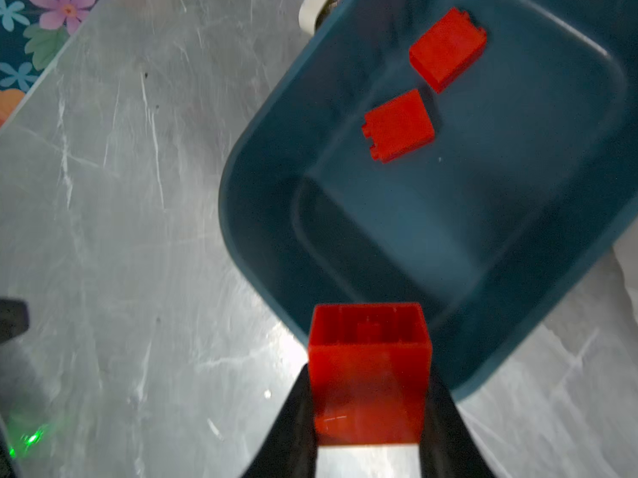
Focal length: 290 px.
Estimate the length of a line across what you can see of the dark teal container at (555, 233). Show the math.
Real size ≈ 16.1 cm
Edges: (343, 0), (617, 237)
Size in pixels = √((617 - 343)² + (237 - 0)²) = 362 px
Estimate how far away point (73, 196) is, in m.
0.259
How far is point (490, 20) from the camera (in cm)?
19.2
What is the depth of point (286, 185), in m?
0.205
